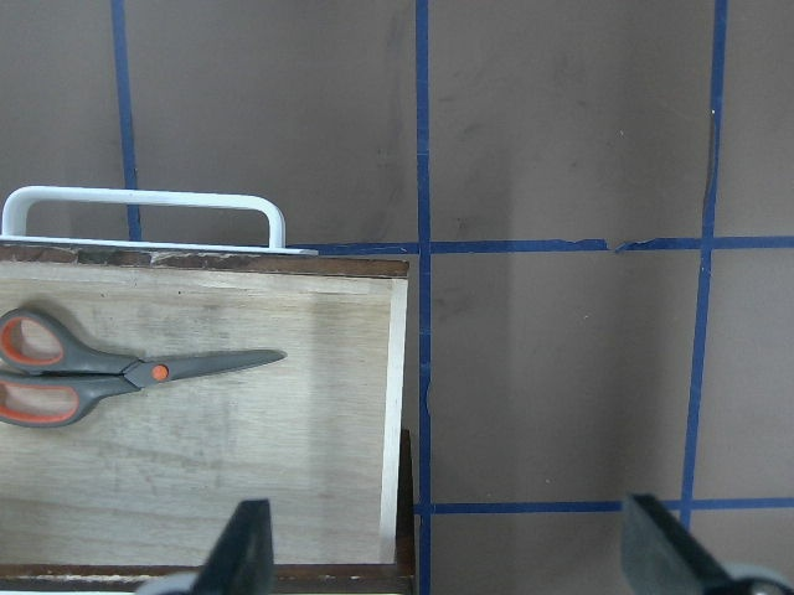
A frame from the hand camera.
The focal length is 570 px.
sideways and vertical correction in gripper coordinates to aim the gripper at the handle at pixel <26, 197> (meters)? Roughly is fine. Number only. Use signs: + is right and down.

-0.23, -0.10

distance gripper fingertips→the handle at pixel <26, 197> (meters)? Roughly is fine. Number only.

0.31

